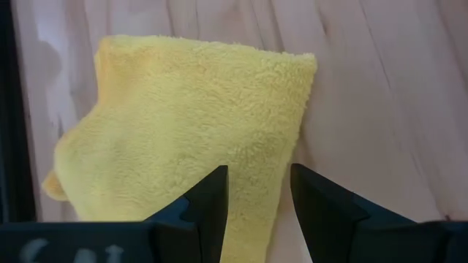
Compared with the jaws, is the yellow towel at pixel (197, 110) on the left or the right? Left
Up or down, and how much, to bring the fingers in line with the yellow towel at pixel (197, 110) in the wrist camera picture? 0.9in up
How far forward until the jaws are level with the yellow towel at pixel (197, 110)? 1.4in
